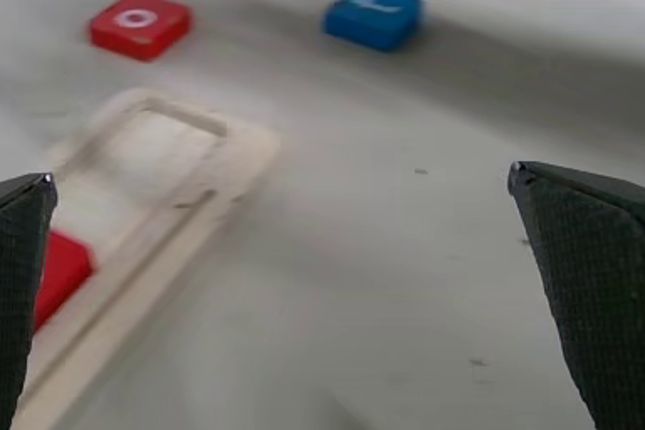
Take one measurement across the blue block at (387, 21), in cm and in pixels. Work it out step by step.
True span: about 3.5 cm
Edges: (333, 6), (419, 30)
Span in the image = sqrt((419 - 333)^2 + (30 - 6)^2) = 89 px
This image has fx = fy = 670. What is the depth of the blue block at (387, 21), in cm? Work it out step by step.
Depth = focal length * true span / span in the image = 670 * 3.5 / 89 = 26.3 cm
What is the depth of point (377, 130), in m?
0.219
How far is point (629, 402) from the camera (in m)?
0.073
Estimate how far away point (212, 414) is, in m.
0.144
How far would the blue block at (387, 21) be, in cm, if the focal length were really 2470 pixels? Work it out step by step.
Depth = focal length * true span / span in the image = 2470 * 3.5 / 89 = 97.1 cm
